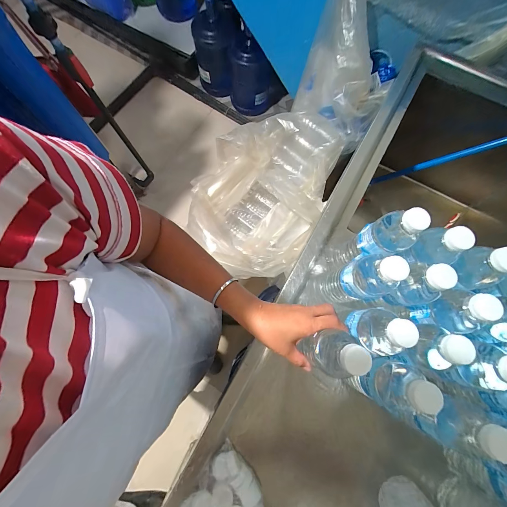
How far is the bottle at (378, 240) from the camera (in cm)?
41.9
